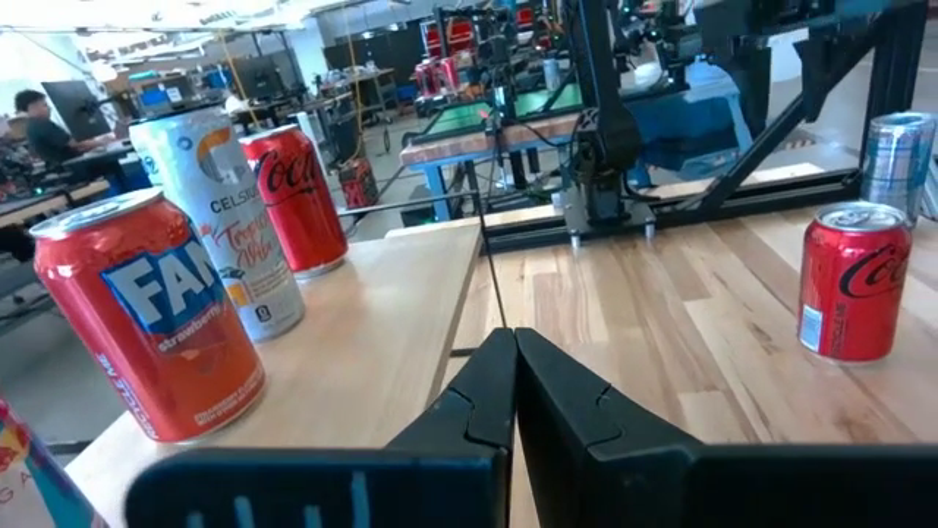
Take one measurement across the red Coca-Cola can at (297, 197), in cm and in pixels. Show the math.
True size ~ 12.3 cm
Opposite edges: (271, 129), (325, 270)
Apparent size = sqrt((325 - 271)**2 + (270 - 129)**2) = 151 px
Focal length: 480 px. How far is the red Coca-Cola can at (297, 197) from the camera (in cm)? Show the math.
Distance = focal length * true size / apparent size = 480 * 12.3 / 151 = 39.1 cm
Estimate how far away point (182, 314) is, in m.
0.223
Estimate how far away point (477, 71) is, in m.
1.913
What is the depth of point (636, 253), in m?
0.652
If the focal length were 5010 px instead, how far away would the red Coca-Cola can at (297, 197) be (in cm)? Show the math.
Distance = focal length * true size / apparent size = 5010 * 12.3 / 151 = 408.1 cm
